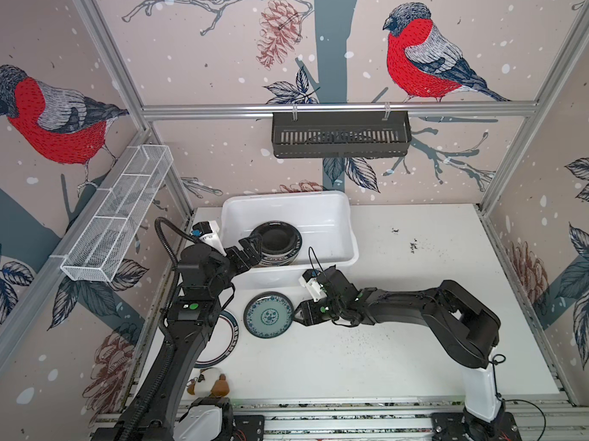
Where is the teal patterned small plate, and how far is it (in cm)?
(268, 314), 95.1 cm
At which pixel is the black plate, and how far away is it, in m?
(282, 234), 1.114 m
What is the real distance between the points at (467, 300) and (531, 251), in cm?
63.1
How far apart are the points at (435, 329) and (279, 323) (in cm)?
52.0
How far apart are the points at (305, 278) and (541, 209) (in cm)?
75.3
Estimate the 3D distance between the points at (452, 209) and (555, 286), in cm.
45.1
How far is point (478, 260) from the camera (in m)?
1.091
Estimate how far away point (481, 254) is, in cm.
110.5
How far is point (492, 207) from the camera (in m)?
1.260
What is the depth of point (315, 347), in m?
0.879
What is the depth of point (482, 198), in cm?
126.4
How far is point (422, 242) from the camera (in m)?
1.139
